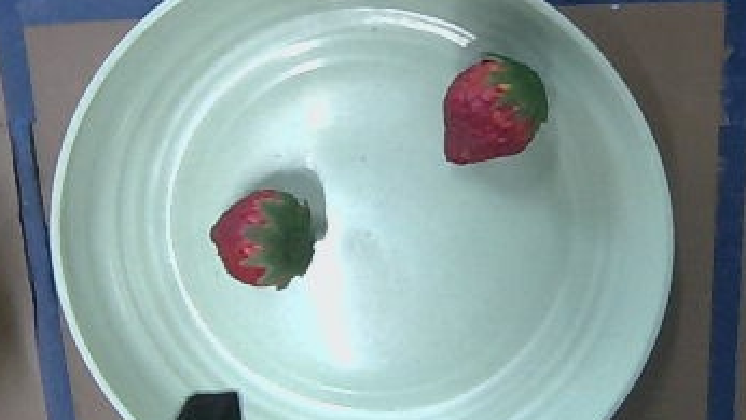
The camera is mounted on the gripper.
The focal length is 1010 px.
**Question:** To move the red strawberry at pixel (494, 100) away from the middle of the image, do I slide it left or right?
**Answer:** Right.

**Question:** Would swinging the camera left bring the red strawberry at pixel (494, 100) closer to the middle of the image?
**Answer:** No.

